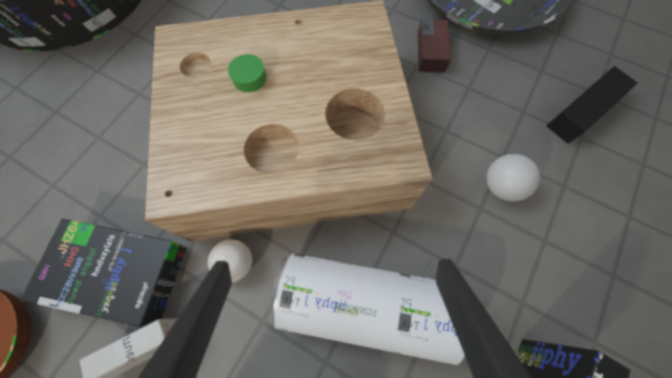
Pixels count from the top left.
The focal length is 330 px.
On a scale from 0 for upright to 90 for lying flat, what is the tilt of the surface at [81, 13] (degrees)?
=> 11°
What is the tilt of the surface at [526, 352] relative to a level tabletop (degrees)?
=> 90°
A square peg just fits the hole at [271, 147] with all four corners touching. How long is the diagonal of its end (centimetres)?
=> 4 cm
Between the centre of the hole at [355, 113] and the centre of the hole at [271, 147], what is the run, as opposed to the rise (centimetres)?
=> 7 cm
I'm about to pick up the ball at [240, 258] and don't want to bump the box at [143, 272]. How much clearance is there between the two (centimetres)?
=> 3 cm
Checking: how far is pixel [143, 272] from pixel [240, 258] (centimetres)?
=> 7 cm
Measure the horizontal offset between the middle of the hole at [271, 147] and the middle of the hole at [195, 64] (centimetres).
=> 10 cm
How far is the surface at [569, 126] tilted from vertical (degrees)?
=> 1°
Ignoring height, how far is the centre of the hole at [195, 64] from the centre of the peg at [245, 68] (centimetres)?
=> 5 cm
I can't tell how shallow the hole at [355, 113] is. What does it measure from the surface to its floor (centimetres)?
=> 3 cm
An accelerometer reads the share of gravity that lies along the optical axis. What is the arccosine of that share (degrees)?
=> 20°
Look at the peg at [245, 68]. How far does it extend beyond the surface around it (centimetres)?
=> 1 cm
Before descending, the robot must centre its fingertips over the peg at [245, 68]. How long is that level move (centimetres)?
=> 17 cm
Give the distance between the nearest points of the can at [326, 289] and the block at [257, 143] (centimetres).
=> 3 cm
